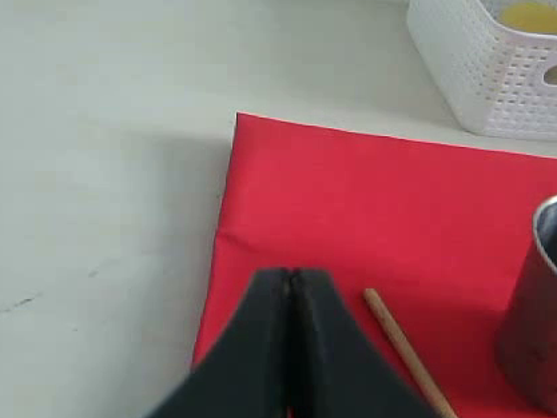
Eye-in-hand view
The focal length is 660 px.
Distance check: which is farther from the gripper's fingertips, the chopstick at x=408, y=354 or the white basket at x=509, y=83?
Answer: white basket
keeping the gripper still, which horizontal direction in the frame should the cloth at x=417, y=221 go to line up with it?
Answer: left
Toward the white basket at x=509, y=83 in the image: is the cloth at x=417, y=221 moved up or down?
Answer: up
